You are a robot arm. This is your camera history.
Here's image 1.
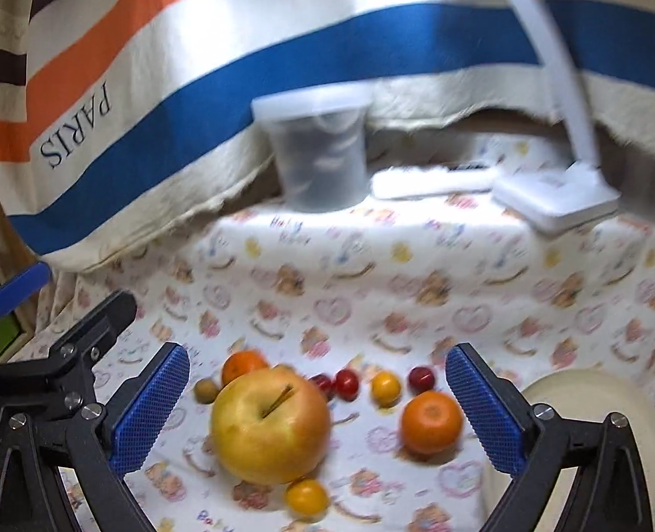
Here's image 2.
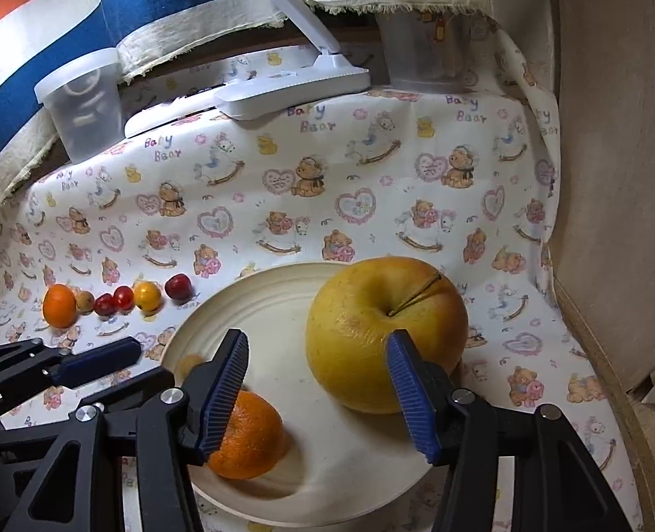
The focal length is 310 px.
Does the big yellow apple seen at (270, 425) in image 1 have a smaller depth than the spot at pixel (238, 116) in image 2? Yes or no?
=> Yes.
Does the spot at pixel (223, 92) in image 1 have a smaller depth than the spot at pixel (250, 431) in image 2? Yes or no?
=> No.
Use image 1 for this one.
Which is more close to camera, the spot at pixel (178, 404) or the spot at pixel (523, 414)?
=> spot at pixel (523, 414)
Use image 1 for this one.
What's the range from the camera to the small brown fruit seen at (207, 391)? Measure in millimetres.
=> 262
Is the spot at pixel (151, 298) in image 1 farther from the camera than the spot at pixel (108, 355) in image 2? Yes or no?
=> Yes.
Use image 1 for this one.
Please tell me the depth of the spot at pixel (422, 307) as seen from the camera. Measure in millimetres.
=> 268
